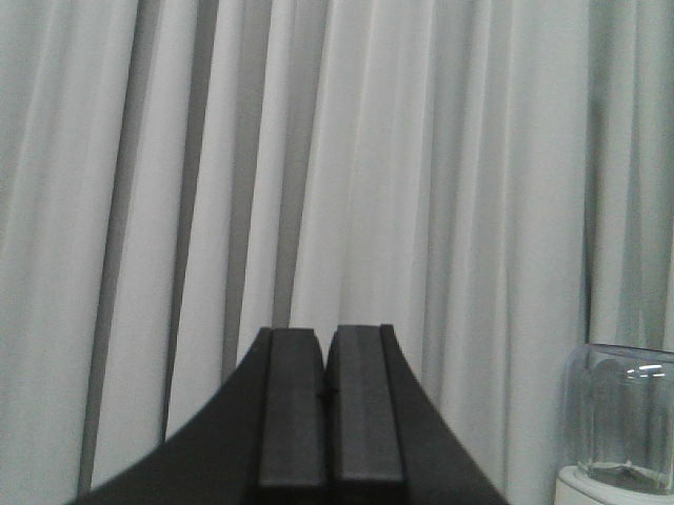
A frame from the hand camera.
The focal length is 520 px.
[request] How much farther from the viewer is point column 107, row 218 than point column 436, row 439?
[reply] 69.2 cm
[request] Is the distance from the camera to point column 279, row 165 greater than the distance to point column 354, row 457?
[reply] yes
[request] Does point column 169, row 260 fall at a range of less than 160 cm from the camera?
[reply] yes
[request] For this image, determine the depth of point column 377, row 381.
[reply] 8.8 cm
[request] Estimate the distance between the camera and point column 609, row 397.
[reply] 73.7 cm
[request] How long would a straight line from point column 107, row 218 to point column 169, row 260 be?
[reply] 10.9 cm
[request] how far away is point column 279, row 165 from point column 354, row 457
[reply] 73.6 cm
[request] How far apart are point column 377, row 381 and point column 609, row 397 in real space, point to point?
[reply] 78.6 cm
